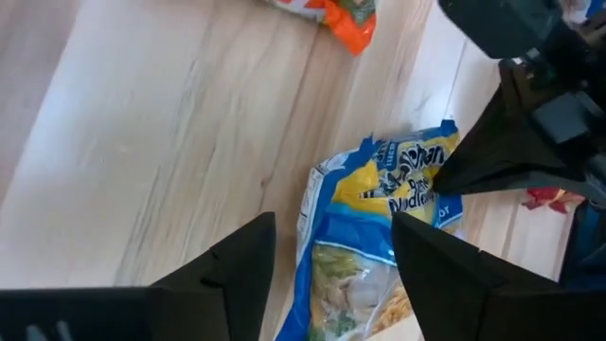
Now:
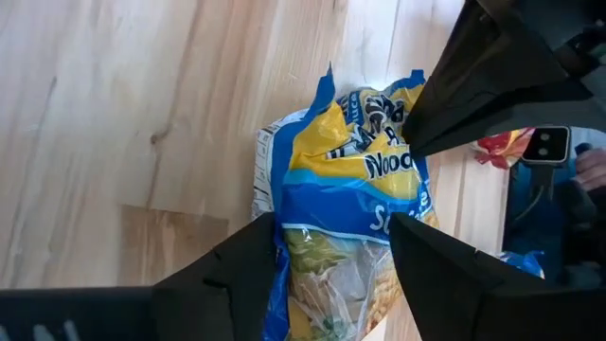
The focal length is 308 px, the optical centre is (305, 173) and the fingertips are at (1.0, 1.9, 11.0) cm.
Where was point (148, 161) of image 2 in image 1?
[257, 198]
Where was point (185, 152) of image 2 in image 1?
[280, 192]
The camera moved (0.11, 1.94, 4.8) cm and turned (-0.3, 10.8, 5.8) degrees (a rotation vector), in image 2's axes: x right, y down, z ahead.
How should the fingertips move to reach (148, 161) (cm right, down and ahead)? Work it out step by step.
Same point in image 1: (257, 198)
Lens distortion: small
With the camera's turn undone = (257, 198) rotated by (0.3, -10.8, -5.8) degrees = (198, 206)
Parallax in x = 198 - 148 = 50 px
Pixels from centre = 198 - 305 = -107 px
Depth = (focal length × move right - pixels from centre × move ahead) / parallax = (308 × 0.11 - (-107) × 4.8) / 50 = (33.88 - (-513.6)) / 50 = 547.48 / 50 = 10.9 cm
Right of the camera = (x - centre x) × depth / focal length = (148 - 305) × 10.9 / 308 = -5.6 cm
Down from the camera = (y - centre y) × depth / focal length = (161 - 173) × 10.9 / 308 = -0.4 cm
From the fingertips = (right, down, depth) - fingertips = (-5.6, -0.4, 10.9) - (1.0, 1.9, 11.0) = (-6.6, -2.3, -0.1) cm
Between the fingers? no
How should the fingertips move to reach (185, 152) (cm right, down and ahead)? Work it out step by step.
Same point in image 1: (280, 192)
Lens distortion: small
With the camera's turn undone = (280, 192) rotated by (0.3, -10.8, -5.8) degrees = (222, 197)
Parallax in y = 197 - 152 = 45 px
Pixels from centre = 197 - 173 = 24 px
Depth = (focal length × move down - pixels from centre × move ahead) / parallax = (308 × 1.94 - 24 × 4.8) / 45 = (597.52 - 115.2) / 45 = 482.32 / 45 = 10.7 cm
Right of the camera = (x - centre x) × depth / focal length = (185 - 305) × 10.7 / 308 = -4.2 cm
Down from the camera = (y - centre y) × depth / focal length = (152 - 173) × 10.7 / 308 = -0.7 cm
From the fingertips = (right, down, depth) - fingertips = (-4.2, -0.7, 10.7) - (1.0, 1.9, 11.0) = (-5.2, -2.6, -0.3) cm
Between the fingers? no
